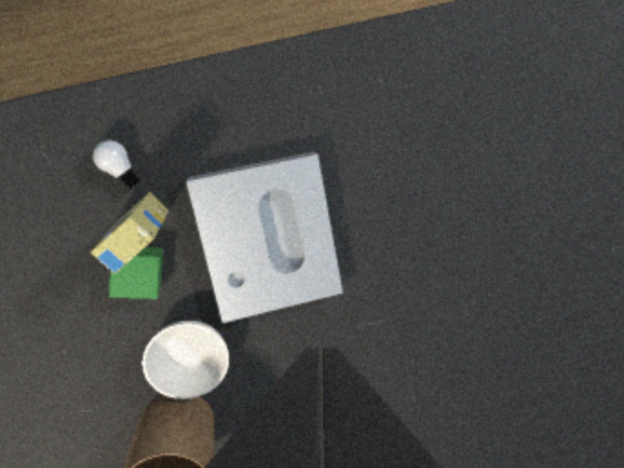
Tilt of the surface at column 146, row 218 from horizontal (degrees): 90
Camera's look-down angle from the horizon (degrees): 70
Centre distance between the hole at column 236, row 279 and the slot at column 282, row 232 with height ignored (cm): 6.8
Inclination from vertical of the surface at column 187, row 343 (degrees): 90
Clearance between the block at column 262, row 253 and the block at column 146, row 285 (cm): 4.2
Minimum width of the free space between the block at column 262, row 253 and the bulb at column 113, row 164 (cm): 4.1
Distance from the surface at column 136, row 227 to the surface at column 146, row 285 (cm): 10.4
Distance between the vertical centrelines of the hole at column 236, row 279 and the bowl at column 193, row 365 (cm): 9.7
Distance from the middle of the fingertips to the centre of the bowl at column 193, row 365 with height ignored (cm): 20.6
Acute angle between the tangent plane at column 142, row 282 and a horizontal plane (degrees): 0
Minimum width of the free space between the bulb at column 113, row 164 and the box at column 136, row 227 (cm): 1.3
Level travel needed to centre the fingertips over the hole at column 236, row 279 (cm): 11.1
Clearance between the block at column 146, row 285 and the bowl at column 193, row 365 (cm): 3.1
